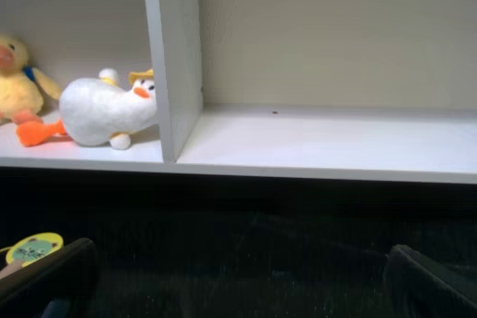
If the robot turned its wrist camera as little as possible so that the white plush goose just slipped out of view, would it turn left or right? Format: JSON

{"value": "right"}

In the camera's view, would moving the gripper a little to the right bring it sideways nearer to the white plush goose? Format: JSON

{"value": "no"}

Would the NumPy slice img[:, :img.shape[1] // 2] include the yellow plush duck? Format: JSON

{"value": "yes"}

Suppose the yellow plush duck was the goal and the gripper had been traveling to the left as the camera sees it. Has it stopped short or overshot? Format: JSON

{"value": "stopped short"}

